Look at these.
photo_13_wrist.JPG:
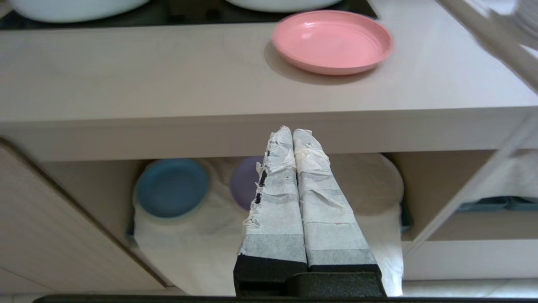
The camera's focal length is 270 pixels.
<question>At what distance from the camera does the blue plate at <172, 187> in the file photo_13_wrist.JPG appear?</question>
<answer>76.2 cm</answer>
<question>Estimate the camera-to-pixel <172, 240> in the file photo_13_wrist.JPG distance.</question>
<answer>69.9 cm</answer>
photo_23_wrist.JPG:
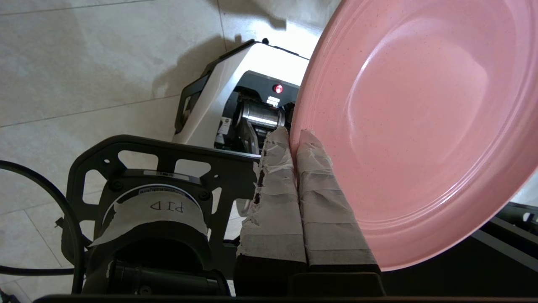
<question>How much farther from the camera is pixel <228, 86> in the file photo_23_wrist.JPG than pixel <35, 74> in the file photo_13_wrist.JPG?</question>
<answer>40.2 cm</answer>
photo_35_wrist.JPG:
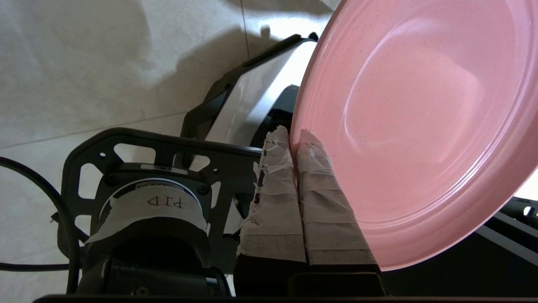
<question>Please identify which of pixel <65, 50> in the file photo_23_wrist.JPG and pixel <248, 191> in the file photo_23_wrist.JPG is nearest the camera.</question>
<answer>Pixel <248, 191> in the file photo_23_wrist.JPG</answer>
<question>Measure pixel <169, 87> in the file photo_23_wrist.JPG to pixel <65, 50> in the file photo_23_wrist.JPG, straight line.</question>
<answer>33.6 cm</answer>
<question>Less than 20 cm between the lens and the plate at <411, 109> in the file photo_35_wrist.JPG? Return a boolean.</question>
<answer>True</answer>
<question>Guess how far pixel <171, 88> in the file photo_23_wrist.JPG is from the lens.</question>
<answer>102.3 cm</answer>
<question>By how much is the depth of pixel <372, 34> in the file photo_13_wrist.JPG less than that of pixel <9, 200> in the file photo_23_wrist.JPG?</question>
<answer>57.6 cm</answer>
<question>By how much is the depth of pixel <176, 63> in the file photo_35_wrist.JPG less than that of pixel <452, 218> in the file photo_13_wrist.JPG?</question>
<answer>13.4 cm</answer>
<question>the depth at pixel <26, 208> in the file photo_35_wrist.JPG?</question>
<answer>70.9 cm</answer>
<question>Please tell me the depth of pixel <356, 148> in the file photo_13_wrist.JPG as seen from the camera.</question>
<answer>43.3 cm</answer>
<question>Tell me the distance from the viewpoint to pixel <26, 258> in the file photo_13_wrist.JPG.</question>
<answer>70.9 cm</answer>
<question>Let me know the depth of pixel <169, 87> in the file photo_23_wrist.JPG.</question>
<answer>101.9 cm</answer>
